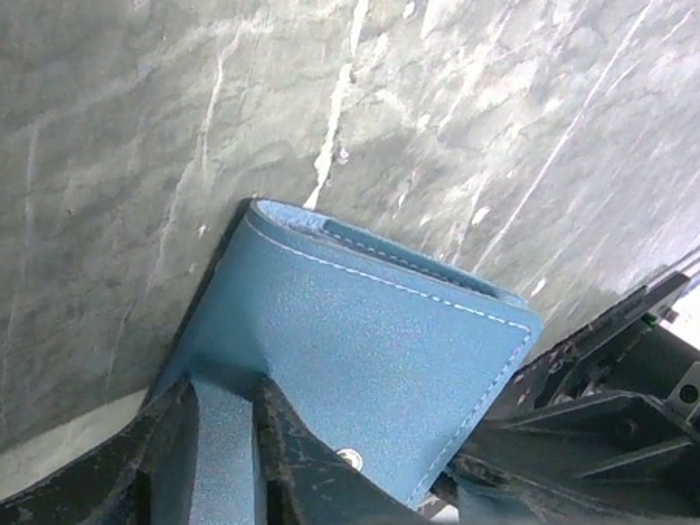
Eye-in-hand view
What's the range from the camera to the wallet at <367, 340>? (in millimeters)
149 millimeters.
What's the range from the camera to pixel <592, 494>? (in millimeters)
191 millimeters.
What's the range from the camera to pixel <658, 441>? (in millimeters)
207 millimeters.
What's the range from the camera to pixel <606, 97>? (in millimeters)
247 millimeters.
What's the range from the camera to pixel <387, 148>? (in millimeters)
164 millimeters.
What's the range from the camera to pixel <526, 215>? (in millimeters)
257 millimeters.
